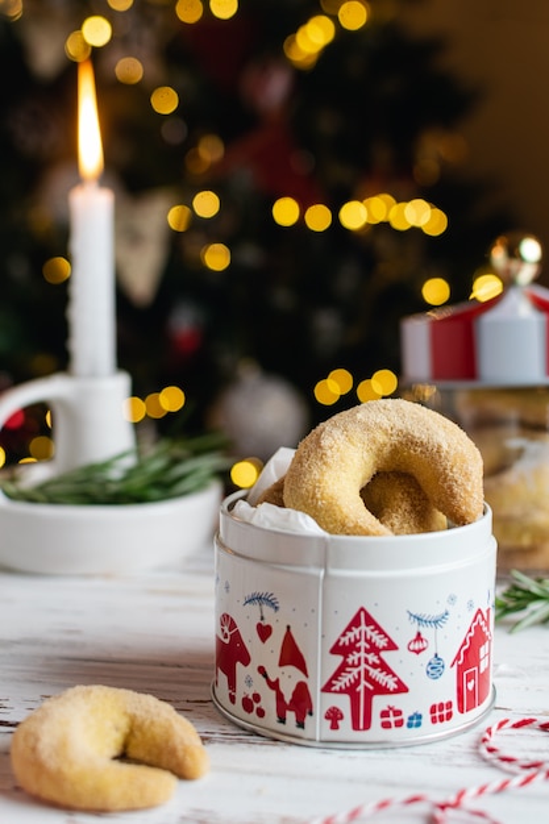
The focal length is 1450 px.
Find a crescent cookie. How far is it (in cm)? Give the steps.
Pixel: (92, 746)
Edge pixels: (11, 749), (206, 752)
Size in the image = √((206 − 11)² + (752 − 749)²) = 195 px
Real size ≈ 6.4 cm
Distance from the camera = focal length × real size / size in the image = 1450 × 6.4 / 195 = 47.6 cm
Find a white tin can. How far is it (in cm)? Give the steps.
Pixel: (354, 632)
Edge pixels: (217, 629), (491, 637)
Size in the image = √((491 − 217)² + (637 − 629)²) = 274 px
Real size ≈ 9.5 cm
Distance from the camera = focal length × real size / size in the image = 1450 × 9.5 / 274 = 50.3 cm
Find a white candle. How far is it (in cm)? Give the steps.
Pixel: (91, 248)
Edge pixels: (88, 61), (94, 377)
Size in the image = √((94 − 88)² + (377 − 61)²) = 316 px
Real size ≈ 16.7 cm
Distance from the camera = focal length × real size / size in the image = 1450 × 16.7 / 316 = 76.6 cm
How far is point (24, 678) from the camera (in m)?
0.563
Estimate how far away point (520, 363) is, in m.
0.698
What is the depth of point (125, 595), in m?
0.673
